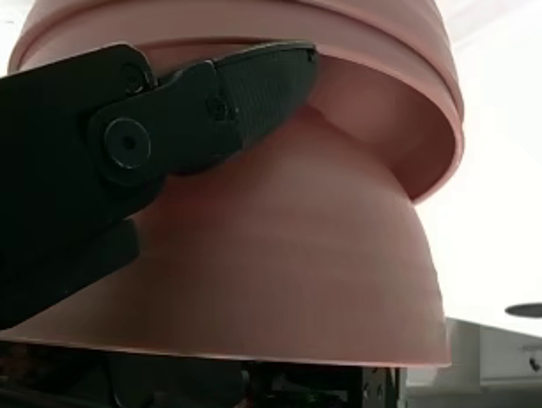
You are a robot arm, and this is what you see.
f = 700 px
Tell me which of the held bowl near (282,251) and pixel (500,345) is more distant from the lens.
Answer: pixel (500,345)
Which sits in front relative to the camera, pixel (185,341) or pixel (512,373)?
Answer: pixel (185,341)
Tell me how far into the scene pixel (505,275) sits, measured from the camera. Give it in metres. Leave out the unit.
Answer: 0.512
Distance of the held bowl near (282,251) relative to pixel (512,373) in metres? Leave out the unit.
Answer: 1.788
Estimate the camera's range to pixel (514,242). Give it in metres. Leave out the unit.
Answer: 0.448
